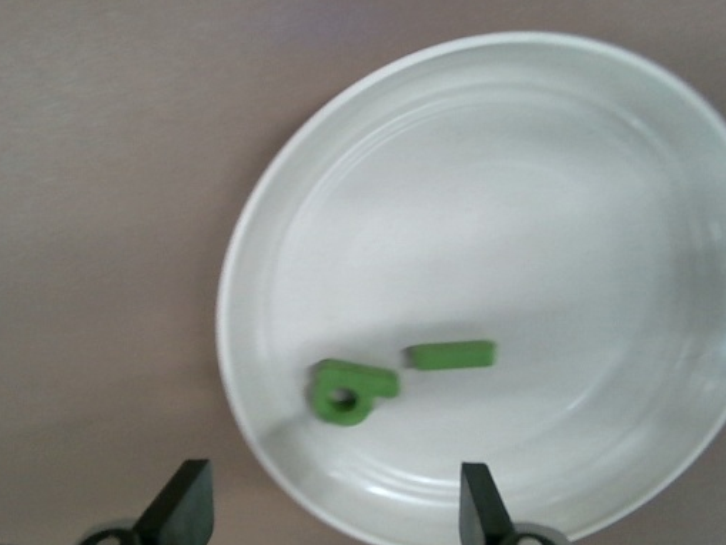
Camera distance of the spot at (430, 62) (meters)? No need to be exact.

around 0.17 meters

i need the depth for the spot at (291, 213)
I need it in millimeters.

around 191 millimeters

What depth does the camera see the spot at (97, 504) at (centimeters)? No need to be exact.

around 24 centimeters

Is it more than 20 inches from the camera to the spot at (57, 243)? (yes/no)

no

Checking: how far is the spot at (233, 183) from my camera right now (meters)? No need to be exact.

around 0.20 meters

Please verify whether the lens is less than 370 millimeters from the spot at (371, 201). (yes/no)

yes

